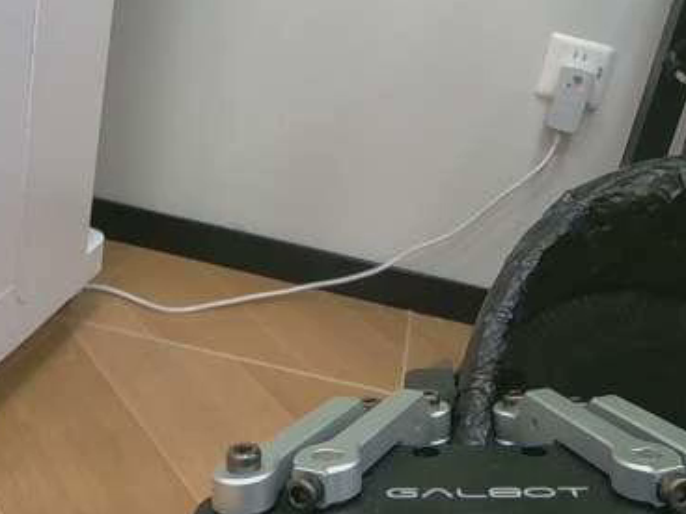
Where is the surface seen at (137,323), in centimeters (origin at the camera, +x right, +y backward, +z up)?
(-24.4, -91.5, -7.7)

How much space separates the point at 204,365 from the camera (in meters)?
0.858

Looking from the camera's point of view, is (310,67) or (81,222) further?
(310,67)

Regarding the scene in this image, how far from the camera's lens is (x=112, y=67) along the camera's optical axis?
102.3 centimetres

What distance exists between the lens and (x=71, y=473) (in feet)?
2.196

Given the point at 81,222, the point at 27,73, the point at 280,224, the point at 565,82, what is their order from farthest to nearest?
the point at 280,224 → the point at 565,82 → the point at 81,222 → the point at 27,73

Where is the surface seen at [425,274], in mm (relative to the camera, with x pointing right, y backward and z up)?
(120, -1060, -25)

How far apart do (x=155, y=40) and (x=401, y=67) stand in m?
0.332

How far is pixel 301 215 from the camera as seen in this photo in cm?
106.0

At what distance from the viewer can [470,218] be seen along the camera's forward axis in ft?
3.359

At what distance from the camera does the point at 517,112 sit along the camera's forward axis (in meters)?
0.962

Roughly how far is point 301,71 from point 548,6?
338mm

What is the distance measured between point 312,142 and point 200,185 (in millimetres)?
175

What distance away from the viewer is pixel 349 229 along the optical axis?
1.057 metres

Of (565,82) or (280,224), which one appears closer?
(565,82)

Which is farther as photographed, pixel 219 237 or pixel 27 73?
pixel 219 237

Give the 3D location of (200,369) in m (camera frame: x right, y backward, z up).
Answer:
(-0.157, -0.848, -0.124)

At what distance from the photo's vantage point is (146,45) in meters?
1.005

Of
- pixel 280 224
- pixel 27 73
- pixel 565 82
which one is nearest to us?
pixel 27 73

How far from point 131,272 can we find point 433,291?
41.5 cm

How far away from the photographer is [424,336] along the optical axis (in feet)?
3.349

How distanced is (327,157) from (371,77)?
12.8cm

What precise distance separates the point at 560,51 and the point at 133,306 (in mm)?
632
